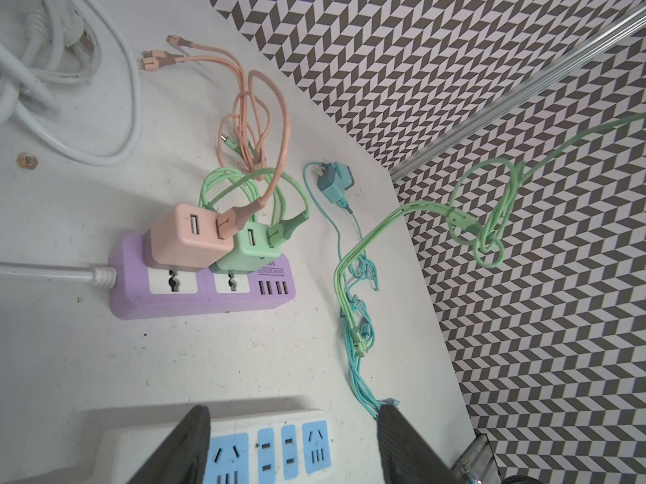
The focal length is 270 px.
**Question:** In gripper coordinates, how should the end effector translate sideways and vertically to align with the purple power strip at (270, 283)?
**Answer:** 14 mm to the left, 44 mm down

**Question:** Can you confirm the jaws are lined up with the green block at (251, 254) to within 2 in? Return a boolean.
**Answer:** True

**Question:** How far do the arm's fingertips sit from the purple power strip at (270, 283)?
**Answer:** 173 mm

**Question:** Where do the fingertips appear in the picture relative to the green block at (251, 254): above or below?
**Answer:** Below

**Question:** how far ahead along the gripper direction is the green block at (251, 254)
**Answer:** 119 mm

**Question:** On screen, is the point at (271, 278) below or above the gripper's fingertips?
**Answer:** Above

